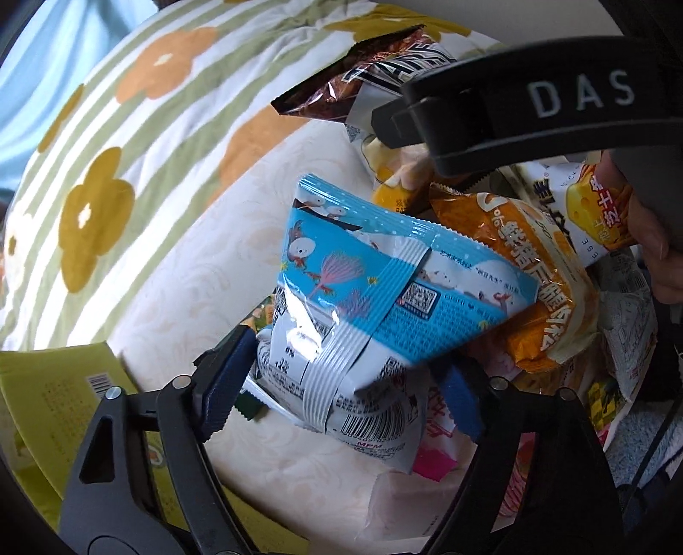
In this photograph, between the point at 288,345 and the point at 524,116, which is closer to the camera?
the point at 524,116

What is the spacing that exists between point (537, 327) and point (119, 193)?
1.875 feet

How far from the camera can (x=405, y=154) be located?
11.4cm

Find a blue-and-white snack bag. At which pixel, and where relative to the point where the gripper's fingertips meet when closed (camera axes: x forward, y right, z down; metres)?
(384, 277), offset (-0.045, 0.014, -0.029)

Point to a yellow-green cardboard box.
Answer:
[55, 392]

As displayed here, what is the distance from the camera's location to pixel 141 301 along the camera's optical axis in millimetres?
153

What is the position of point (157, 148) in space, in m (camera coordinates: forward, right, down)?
(0.358, -0.331, -0.204)

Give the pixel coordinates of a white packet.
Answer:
(406, 512)

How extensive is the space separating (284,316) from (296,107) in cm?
10.1

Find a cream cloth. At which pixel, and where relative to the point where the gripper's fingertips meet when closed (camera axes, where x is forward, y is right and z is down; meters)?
(191, 264), offset (0.024, -0.099, -0.032)

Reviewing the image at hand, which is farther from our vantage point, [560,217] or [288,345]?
[560,217]

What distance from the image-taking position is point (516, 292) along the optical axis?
3.04 inches

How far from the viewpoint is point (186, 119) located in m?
0.366

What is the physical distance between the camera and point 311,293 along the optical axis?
89 mm

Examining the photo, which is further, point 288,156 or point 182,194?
point 182,194

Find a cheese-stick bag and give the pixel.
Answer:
[597, 204]

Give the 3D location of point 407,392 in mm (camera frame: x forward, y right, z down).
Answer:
(84, 24, 47)

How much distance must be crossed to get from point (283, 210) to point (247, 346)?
3.65 inches

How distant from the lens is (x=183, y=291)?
152 mm

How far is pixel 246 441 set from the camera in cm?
13.9

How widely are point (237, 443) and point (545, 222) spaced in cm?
23.3

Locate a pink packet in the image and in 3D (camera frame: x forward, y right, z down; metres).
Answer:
(436, 460), at (0.118, 0.058, 0.121)

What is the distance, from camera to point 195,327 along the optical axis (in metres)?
0.148
